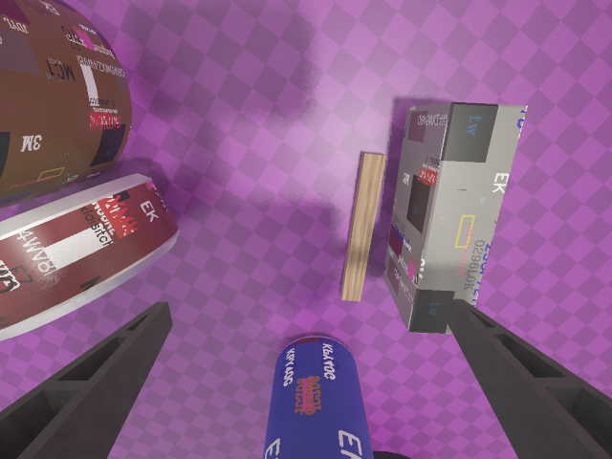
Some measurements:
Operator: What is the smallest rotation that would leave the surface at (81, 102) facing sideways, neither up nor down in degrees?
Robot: about 1 deg
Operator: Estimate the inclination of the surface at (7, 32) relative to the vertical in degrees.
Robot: about 1 deg
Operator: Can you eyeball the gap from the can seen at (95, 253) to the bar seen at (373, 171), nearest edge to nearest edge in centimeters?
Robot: about 8.8 centimetres
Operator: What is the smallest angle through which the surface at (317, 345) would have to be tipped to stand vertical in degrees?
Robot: about 0 deg
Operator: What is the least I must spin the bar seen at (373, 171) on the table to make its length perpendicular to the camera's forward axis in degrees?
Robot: about 84 deg
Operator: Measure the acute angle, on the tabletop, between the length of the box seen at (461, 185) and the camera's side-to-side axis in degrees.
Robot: about 87 deg
